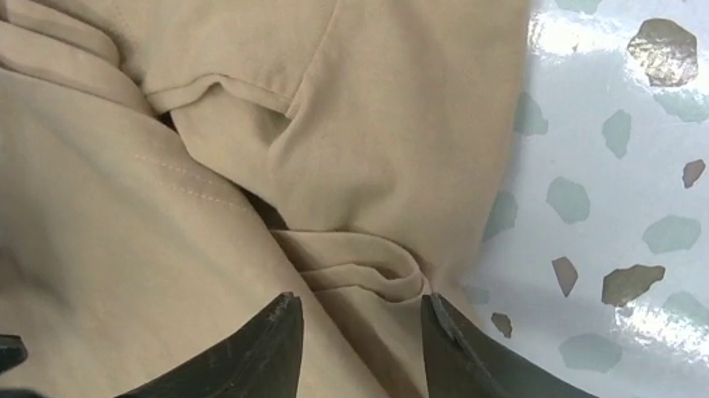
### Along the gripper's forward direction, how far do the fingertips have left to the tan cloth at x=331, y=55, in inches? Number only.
2.6

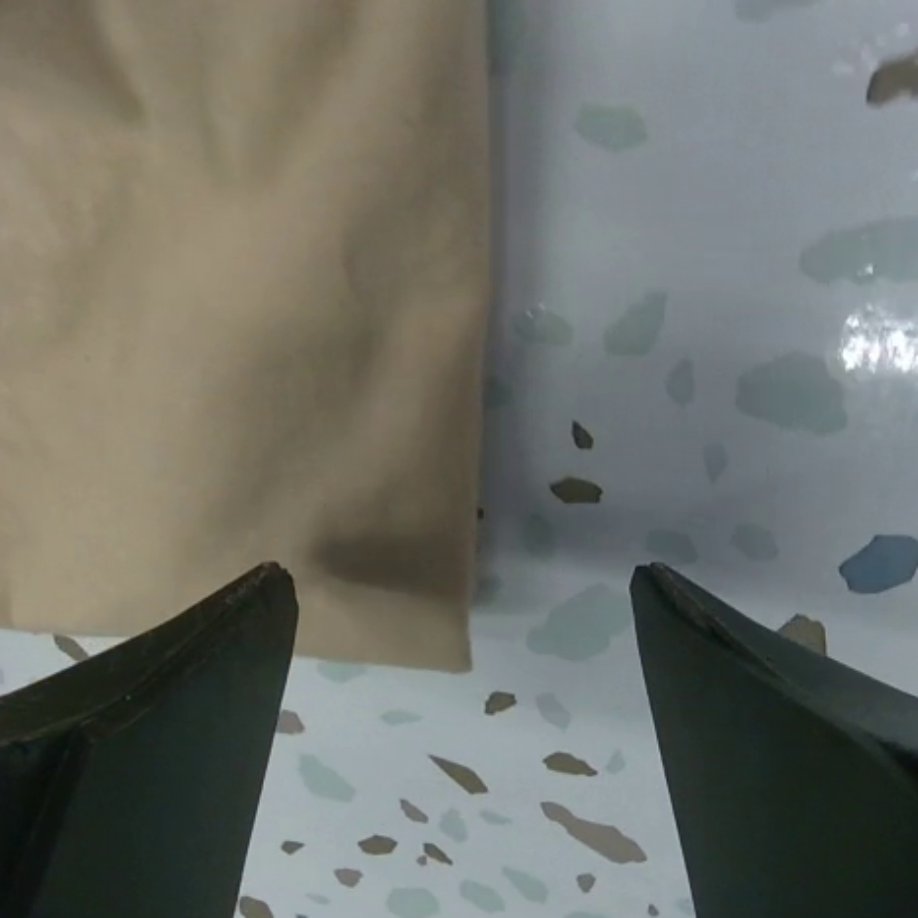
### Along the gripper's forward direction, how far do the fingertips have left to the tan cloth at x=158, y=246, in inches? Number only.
1.7

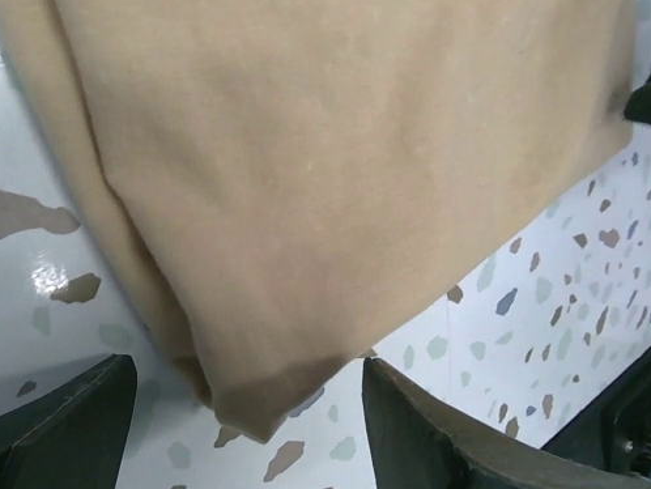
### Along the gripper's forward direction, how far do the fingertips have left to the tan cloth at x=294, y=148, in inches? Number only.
1.8

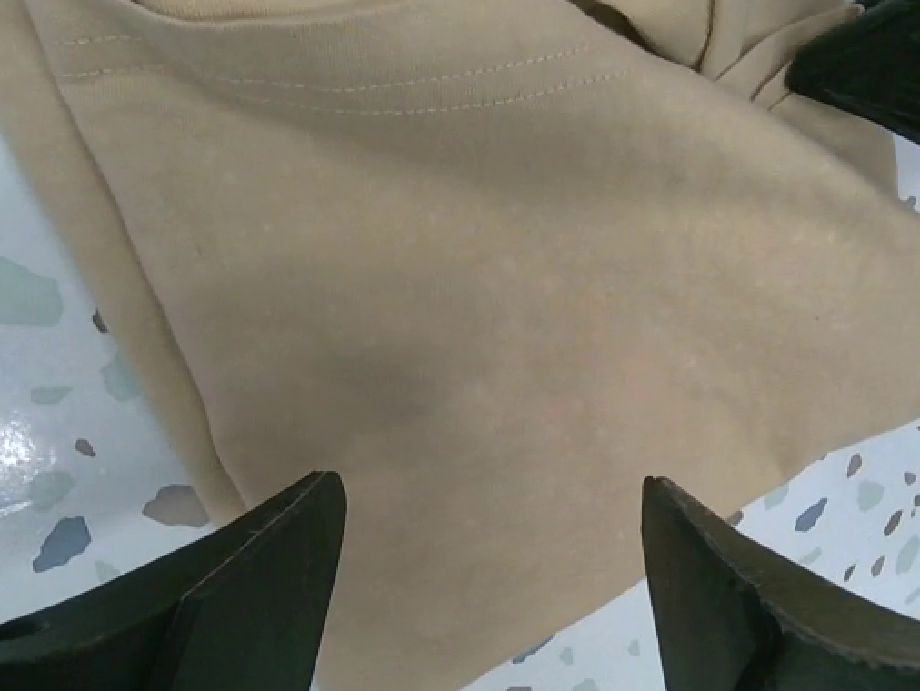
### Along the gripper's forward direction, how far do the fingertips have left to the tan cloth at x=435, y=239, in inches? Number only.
2.5

